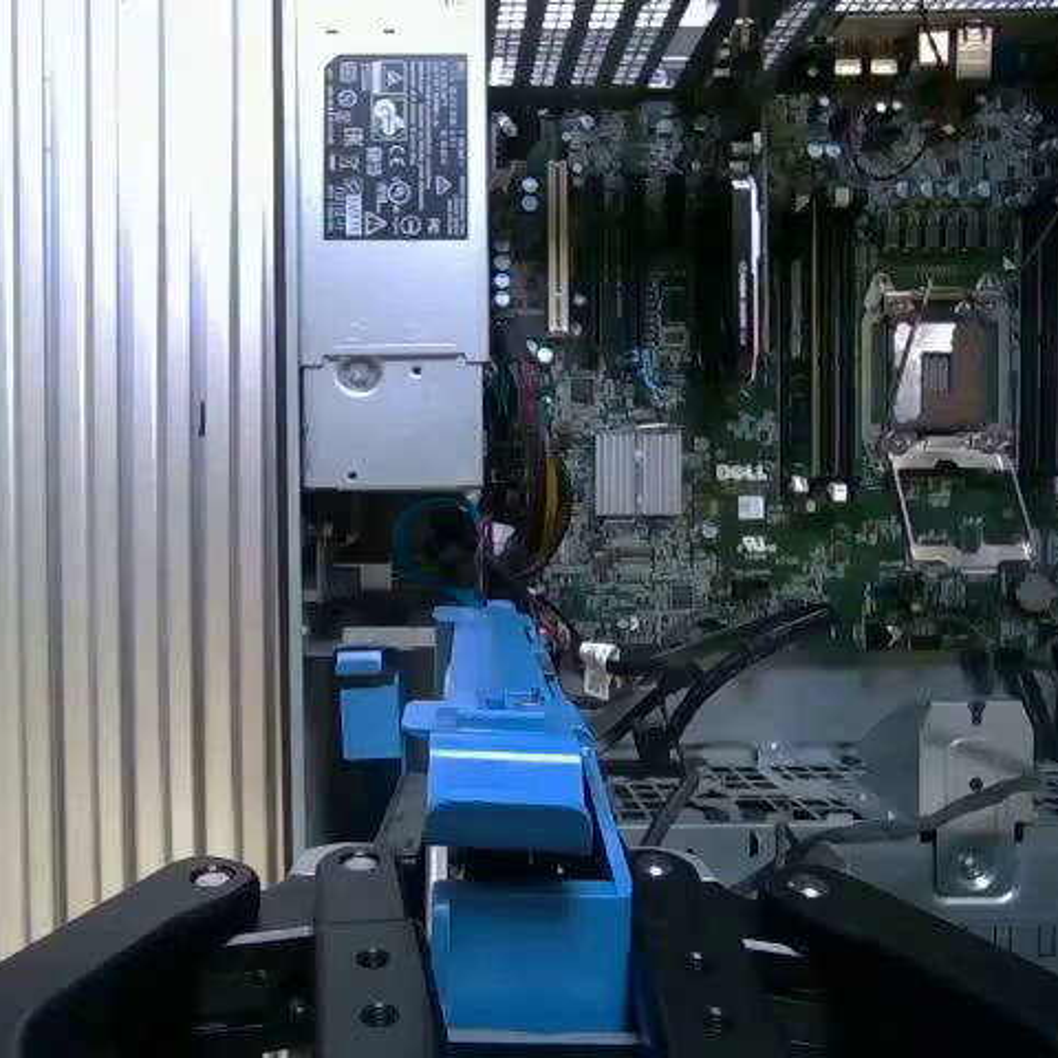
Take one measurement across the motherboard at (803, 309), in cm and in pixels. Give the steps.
True span ≈ 25.3 cm
Edge pixels: (801, 95), (806, 600)
Span in the image = √((806 − 801)² + (600 − 95)²) = 505 px
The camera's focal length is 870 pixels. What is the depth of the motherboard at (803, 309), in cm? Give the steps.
Distance from the camera = focal length × true span ÷ span in the image = 870 × 25.3 ÷ 505 = 43.6 cm
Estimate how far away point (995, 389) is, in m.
0.440
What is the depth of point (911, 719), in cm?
37.9
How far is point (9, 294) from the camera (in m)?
0.464
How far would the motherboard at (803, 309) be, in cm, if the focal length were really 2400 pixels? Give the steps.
Distance from the camera = focal length × true span ÷ span in the image = 2400 × 25.3 ÷ 505 = 120.2 cm
